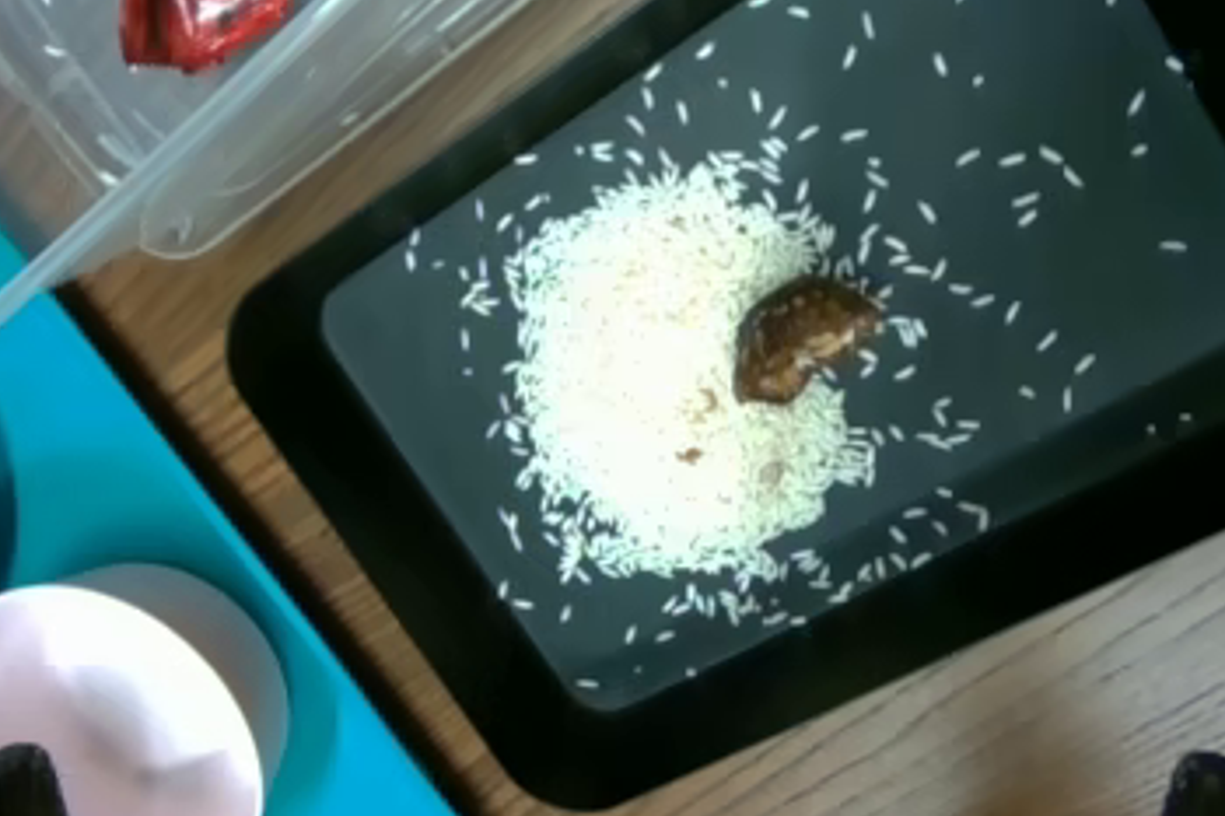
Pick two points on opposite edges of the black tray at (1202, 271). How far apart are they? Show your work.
Real size: about 19.7 cm
Opposite edges: (641, 7), (983, 634)
Size in the image = sqrt((983 - 641)^2 + (634 - 7)^2) = 714 px
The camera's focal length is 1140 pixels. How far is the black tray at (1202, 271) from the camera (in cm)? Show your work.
Distance = focal length * real size / size in the image = 1140 * 19.7 / 714 = 31.5 cm
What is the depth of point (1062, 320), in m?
0.31
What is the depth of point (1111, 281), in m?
0.30
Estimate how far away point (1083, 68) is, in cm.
29.1
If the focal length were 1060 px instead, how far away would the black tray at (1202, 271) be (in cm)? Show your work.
Distance = focal length * real size / size in the image = 1060 * 19.7 / 714 = 29.2 cm
